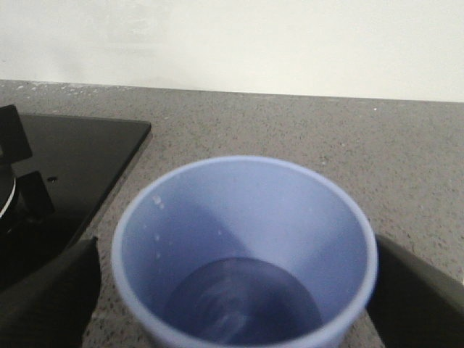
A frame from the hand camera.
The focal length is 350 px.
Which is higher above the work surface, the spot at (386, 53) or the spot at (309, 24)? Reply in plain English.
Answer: The spot at (309, 24) is higher.
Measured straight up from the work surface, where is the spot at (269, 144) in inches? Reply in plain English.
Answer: It's 0.0 inches up.
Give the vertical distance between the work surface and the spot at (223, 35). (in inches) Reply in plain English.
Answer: It's 2.8 inches up.
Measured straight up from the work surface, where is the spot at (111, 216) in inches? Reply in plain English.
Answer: Its height is 0.0 inches.
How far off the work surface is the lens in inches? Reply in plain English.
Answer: The camera is at 7.6 inches.
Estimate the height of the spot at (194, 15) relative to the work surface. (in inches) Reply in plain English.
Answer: It's 3.6 inches up.
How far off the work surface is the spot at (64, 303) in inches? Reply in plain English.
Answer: Its height is 4.7 inches.
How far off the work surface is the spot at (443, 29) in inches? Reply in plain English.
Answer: It's 3.3 inches up.
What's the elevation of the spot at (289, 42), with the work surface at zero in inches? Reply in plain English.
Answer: It's 2.6 inches up.
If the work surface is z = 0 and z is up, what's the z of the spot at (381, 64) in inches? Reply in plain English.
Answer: Its height is 1.7 inches.
